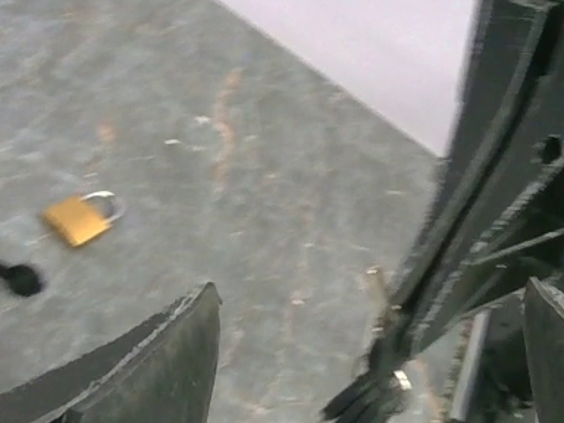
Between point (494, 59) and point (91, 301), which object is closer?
point (494, 59)

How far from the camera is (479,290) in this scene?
219mm

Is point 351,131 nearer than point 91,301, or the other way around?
point 91,301

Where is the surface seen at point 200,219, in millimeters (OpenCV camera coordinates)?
(-66, 7, 554)

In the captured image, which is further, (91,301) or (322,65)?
(322,65)

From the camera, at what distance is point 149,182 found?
55.6 centimetres

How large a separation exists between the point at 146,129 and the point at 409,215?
0.903 feet

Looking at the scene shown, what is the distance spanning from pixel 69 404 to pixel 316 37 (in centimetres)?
73.0

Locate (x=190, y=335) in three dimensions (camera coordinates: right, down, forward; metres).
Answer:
(-0.017, 0.023, 0.123)

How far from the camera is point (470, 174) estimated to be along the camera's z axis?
0.208m

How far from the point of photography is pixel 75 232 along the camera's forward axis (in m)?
0.486

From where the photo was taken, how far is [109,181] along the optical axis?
541mm

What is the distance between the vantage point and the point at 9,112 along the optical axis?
546 millimetres

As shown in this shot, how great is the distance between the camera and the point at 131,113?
0.597 metres

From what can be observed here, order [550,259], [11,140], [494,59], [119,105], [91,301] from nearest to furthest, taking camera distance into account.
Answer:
1. [494,59]
2. [550,259]
3. [91,301]
4. [11,140]
5. [119,105]

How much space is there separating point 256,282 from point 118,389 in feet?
1.462

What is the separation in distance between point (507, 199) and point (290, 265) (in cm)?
37.1

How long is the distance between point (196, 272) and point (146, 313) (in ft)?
0.181

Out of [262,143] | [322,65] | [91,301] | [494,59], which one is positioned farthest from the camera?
[322,65]

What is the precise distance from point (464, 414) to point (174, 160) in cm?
33.6

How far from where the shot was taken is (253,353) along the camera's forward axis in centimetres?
49.4

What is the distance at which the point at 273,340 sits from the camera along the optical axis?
1.668ft

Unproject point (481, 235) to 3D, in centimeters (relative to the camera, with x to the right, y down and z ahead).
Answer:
(6.5, 0.8, 20.0)
